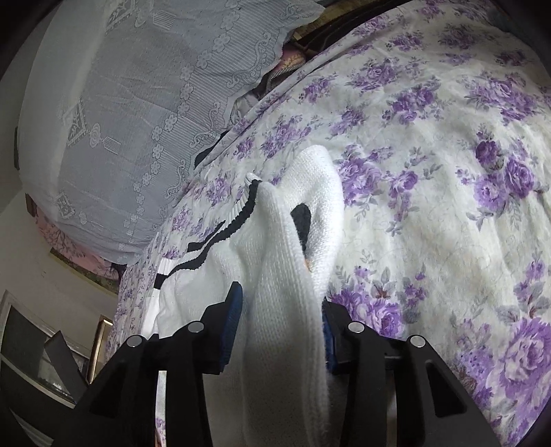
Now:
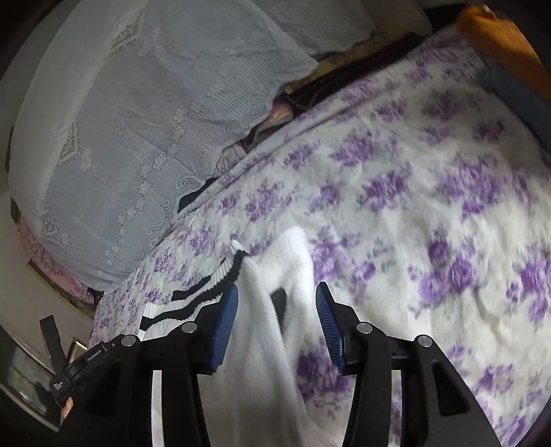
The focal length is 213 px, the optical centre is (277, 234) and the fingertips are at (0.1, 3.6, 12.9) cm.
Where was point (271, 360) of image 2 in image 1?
[288, 289]
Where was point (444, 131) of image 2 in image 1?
[465, 55]
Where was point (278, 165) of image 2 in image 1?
[293, 101]
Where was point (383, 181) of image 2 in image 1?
[409, 95]
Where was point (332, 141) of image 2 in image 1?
[349, 71]
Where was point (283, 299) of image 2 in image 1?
[306, 217]
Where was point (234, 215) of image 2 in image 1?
[250, 157]
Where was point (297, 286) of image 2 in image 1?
[324, 203]
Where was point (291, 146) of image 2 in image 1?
[306, 82]
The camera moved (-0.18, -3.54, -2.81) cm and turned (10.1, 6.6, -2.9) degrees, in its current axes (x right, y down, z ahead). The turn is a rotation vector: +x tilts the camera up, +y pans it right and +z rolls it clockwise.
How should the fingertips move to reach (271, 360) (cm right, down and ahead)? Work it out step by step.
Match in image 1: (288, 289)
Lens distortion: too large to triangulate
Depth ≈ 10.2 cm
Right of the camera ≈ -0.3 cm
Down from the camera ≈ 7.0 cm
From the fingertips = (right, down, depth) - fingertips = (-0.3, 7.0, 10.2) - (0.1, 3.6, 12.9) = (-0.4, 3.4, -2.7) cm
Between the fingers? no
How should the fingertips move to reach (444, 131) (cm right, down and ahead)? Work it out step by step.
Match in image 1: (465, 55)
Lens distortion: too large to triangulate
Depth ≈ 16.0 cm
Right of the camera ≈ 18.6 cm
Down from the camera ≈ -11.5 cm
From the fingertips = (right, down, depth) - fingertips = (18.6, -11.5, 16.0) - (0.1, 3.6, 12.9) = (18.5, -15.1, 3.1) cm
Between the fingers? no
